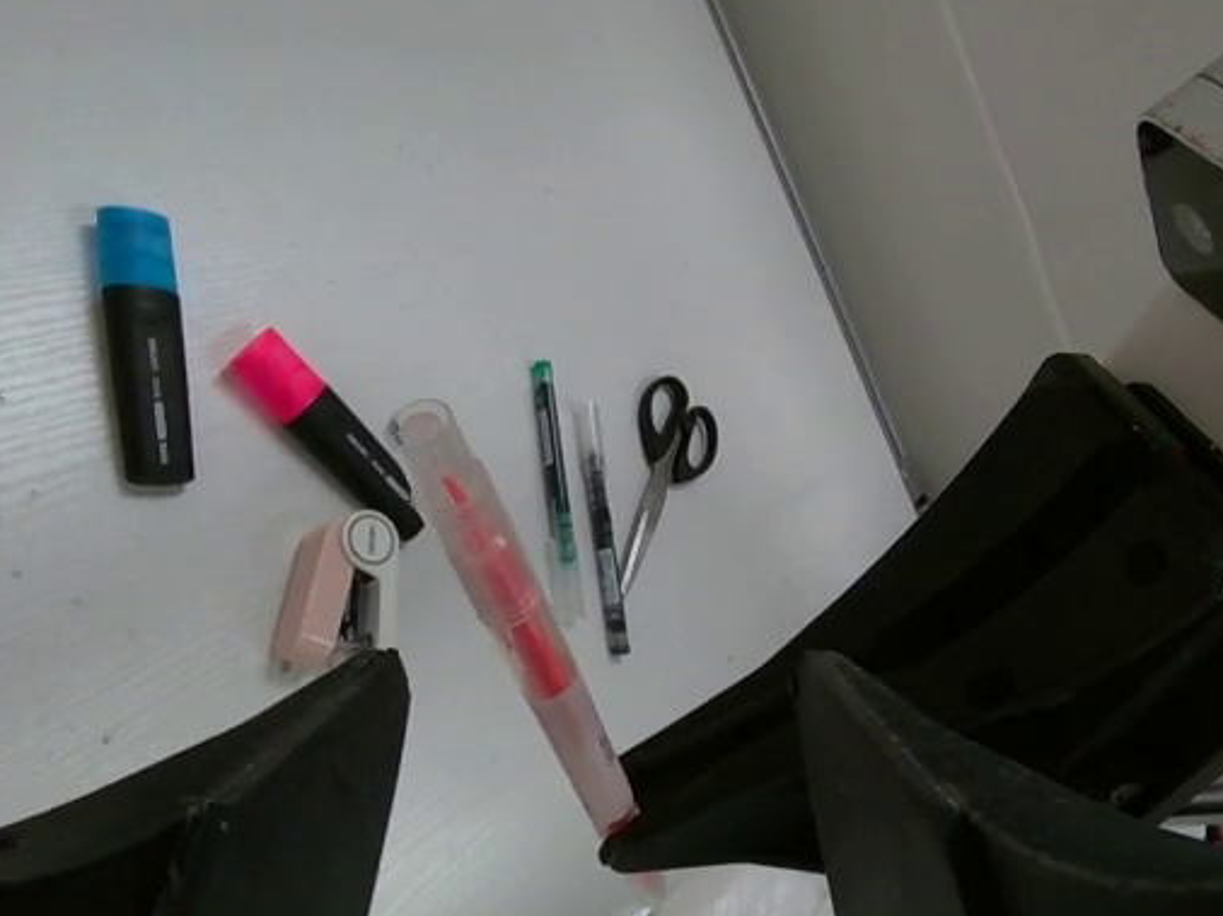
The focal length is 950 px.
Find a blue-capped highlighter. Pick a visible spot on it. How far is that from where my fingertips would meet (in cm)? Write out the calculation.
Where the fingertips would meet: at (600, 667), depth ≈ 14.9 cm
Blue-capped highlighter: at (138, 291), depth ≈ 34.8 cm
Ahead = object depth - fingertip depth = 34.8 - 14.9 = 19.9 cm
Right of the fingertips ≈ -17.9 cm
Down from the fingertips ≈ -11.8 cm
Total distance = √(ahead² + right² + down²) = √(19.9² + (-17.9)² + (-11.8)²) = 29.3 cm
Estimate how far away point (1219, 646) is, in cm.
16.3
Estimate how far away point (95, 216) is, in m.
0.357
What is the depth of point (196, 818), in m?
0.082
